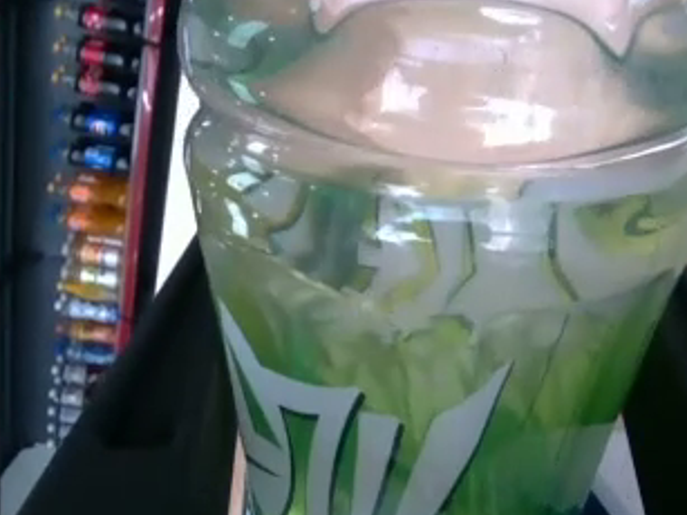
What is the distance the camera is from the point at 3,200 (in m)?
1.82

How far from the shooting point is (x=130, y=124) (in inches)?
68.76

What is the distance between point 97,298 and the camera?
1920 mm

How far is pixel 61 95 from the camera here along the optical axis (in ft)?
5.71

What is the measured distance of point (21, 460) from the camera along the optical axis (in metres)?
2.45

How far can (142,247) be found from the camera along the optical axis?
1861mm

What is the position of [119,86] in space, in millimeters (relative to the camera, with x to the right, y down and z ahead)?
(-515, -397, 1706)

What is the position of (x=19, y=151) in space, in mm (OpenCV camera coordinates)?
(-787, -260, 1803)

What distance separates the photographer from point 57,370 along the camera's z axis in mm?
2019

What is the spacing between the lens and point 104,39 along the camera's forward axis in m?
1.66

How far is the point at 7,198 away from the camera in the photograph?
1830 mm

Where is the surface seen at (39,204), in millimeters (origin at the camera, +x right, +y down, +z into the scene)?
(-764, -134, 1867)
